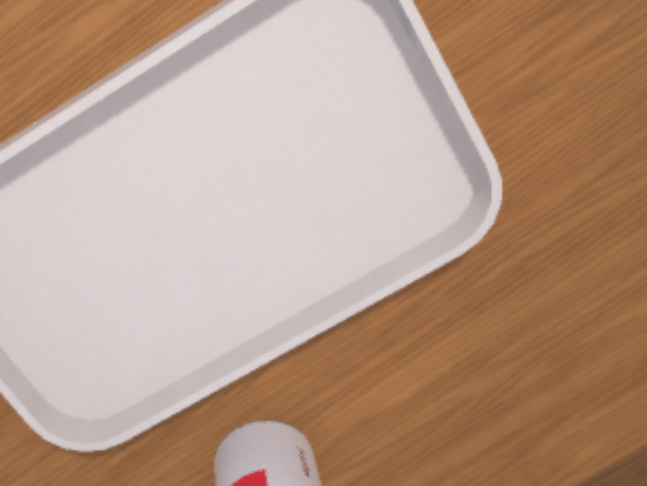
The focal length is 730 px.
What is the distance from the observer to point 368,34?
1.052 feet

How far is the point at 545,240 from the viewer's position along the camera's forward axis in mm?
383

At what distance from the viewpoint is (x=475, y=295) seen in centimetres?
38.9

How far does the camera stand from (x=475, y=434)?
0.425 metres

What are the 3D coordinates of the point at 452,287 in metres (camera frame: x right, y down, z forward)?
(0.063, 0.021, 0.384)

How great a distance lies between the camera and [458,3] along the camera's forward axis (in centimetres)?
32.6

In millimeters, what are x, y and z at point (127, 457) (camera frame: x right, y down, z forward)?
(-106, 115, 393)

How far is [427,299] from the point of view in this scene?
385 millimetres

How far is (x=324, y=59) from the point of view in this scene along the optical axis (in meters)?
0.321

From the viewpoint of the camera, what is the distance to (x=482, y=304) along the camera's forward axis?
0.391 m

